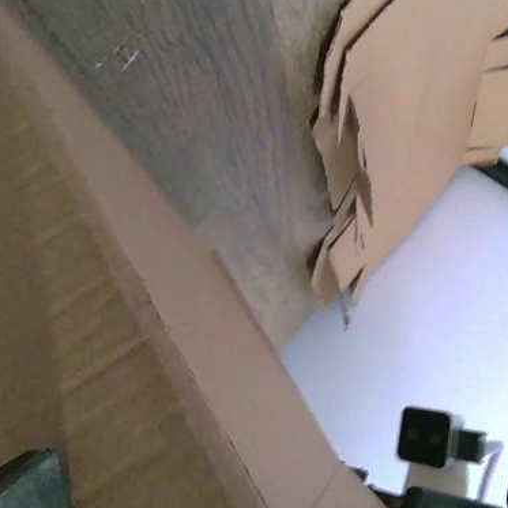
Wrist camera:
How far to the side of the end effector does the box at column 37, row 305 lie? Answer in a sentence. In the left-right direction, the box at column 37, row 305 is displaced from the claw by 0.049 meters left.
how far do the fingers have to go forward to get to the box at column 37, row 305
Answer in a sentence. The approach depth from the fingertips to the box at column 37, row 305 is about 0.021 meters.
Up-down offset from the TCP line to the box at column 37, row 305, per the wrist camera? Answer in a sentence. The up/down offset of the box at column 37, row 305 from the tool axis, in the tool frame, is 0.024 meters up.
